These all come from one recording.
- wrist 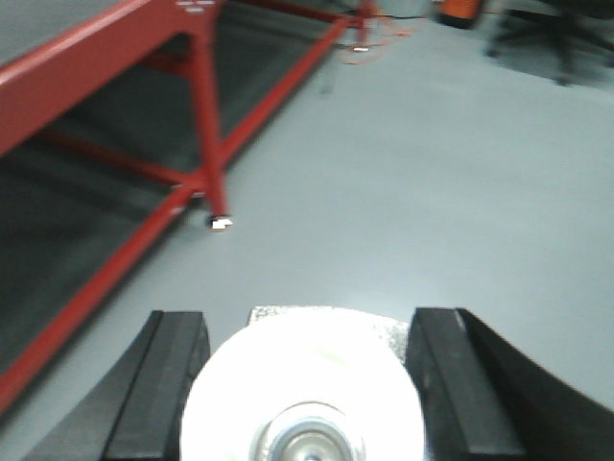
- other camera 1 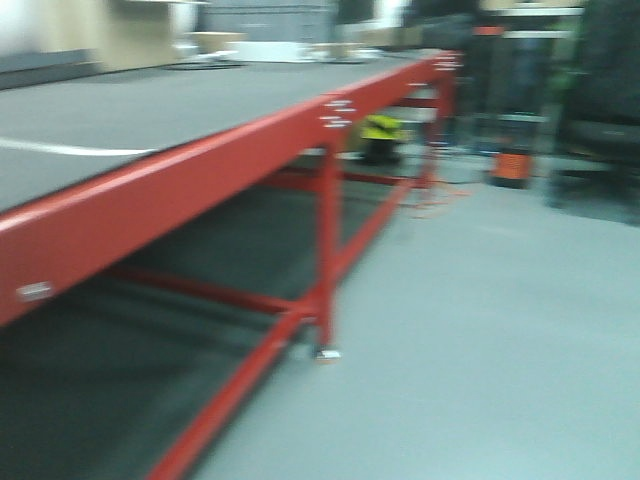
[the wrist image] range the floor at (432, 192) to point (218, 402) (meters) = 1.58
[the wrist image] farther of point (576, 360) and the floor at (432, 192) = floor at (432, 192)
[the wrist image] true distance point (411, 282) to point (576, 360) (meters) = 0.44
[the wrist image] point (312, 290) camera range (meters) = 1.33
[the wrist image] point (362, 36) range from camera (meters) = 2.32
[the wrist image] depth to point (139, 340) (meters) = 0.12
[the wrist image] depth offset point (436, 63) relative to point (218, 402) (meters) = 2.10
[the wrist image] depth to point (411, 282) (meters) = 1.35
